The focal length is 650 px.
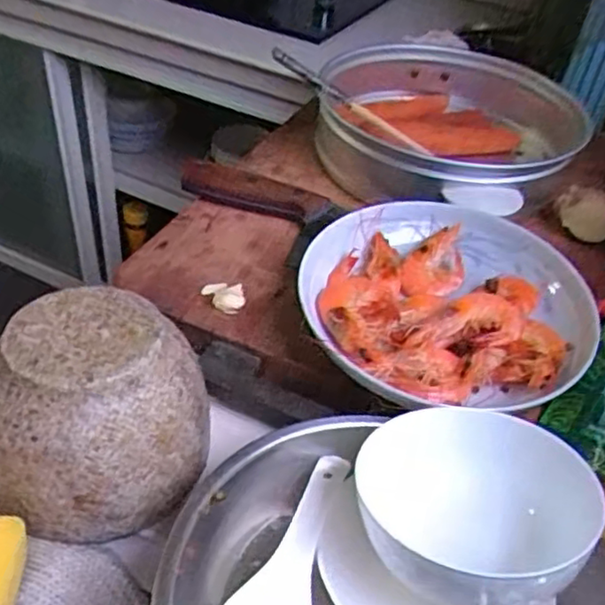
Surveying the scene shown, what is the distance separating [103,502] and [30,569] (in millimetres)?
52

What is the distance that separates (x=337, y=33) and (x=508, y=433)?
2.270ft

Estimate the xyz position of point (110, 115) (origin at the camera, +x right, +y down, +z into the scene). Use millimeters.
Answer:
(-388, -377, 1315)

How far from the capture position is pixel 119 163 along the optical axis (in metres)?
1.36

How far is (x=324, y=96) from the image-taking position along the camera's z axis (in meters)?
0.59

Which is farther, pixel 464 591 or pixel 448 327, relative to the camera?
pixel 448 327

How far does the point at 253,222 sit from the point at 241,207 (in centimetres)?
2.4

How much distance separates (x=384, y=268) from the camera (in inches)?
18.19

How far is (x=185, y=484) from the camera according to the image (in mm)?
361

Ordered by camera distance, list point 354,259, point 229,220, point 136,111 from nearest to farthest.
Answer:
point 354,259
point 229,220
point 136,111

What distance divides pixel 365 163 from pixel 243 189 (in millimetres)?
108

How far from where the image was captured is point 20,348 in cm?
32.4

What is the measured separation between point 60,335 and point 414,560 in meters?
0.20

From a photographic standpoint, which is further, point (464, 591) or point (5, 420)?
point (5, 420)

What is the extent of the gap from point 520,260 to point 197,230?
0.26 m

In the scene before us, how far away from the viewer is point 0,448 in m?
0.32

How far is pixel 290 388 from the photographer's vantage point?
420mm

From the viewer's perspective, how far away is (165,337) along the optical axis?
0.34 m

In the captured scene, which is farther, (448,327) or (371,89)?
(371,89)

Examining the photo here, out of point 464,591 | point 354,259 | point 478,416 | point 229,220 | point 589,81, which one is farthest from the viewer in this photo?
point 589,81

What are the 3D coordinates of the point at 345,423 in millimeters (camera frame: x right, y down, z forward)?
(25, 71, 378)

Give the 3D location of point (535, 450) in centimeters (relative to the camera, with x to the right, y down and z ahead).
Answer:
(12.1, 7.7, 33.7)

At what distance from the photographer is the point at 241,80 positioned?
0.94 metres
